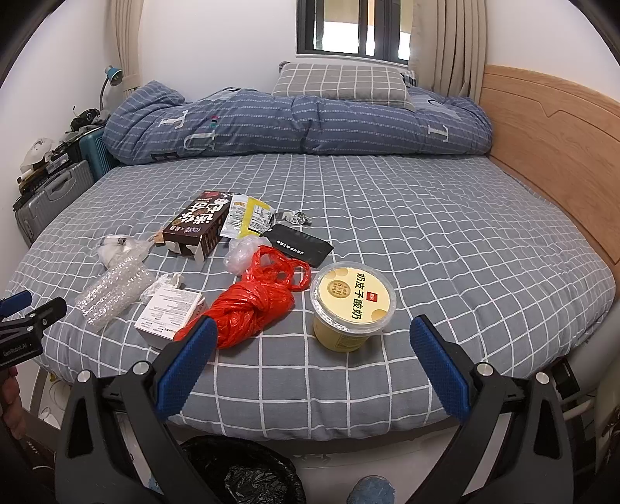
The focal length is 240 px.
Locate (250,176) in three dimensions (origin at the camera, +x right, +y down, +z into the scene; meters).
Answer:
(-0.195, -0.226, 0.670)

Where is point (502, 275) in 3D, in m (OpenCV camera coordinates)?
(0.333, 0.041, 0.331)

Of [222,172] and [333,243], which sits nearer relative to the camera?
[333,243]

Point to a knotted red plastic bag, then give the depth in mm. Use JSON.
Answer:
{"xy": [258, 304], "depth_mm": 238}

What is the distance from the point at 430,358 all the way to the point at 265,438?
222 mm

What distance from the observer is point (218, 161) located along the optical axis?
80.2 cm

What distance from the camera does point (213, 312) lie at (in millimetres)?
218

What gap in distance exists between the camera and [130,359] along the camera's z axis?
0.210 m

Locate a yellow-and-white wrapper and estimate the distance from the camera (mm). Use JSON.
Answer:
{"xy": [248, 217], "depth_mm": 403}

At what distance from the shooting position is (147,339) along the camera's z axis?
219 mm

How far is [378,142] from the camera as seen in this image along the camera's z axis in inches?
32.47

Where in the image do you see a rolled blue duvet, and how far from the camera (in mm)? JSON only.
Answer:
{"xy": [295, 124], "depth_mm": 766}

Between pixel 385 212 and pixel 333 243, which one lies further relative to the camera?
pixel 385 212

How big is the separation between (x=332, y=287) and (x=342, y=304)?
0.86 inches

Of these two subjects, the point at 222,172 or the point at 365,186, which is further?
the point at 222,172

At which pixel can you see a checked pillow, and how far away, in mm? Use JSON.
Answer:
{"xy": [341, 83], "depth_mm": 856}

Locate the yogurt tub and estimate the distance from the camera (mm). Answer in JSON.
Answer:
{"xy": [352, 306], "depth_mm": 217}

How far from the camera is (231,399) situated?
203 millimetres

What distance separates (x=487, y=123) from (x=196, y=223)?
137.1 cm

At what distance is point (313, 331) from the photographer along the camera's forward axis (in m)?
0.260

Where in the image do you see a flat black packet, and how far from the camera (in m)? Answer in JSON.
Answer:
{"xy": [297, 244], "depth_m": 0.389}

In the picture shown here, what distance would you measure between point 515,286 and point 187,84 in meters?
1.604

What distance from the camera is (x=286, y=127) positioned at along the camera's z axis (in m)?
0.770
